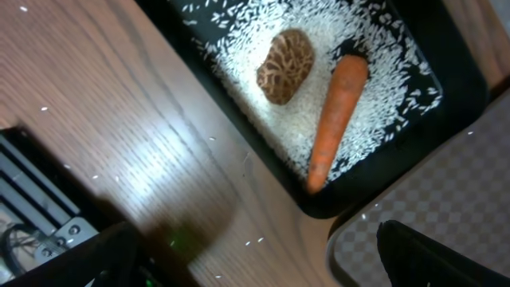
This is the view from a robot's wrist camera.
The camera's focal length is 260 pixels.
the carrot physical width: 2.4 centimetres.
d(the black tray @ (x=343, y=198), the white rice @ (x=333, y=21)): 17.0 centimetres.
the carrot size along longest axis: 13.2 centimetres.
